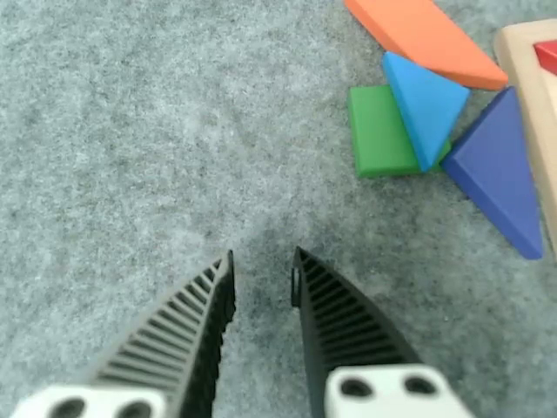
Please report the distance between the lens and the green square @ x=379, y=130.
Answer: Close to 14 cm.
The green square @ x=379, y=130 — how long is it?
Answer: Approximately 3 cm.
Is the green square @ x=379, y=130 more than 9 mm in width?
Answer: Yep
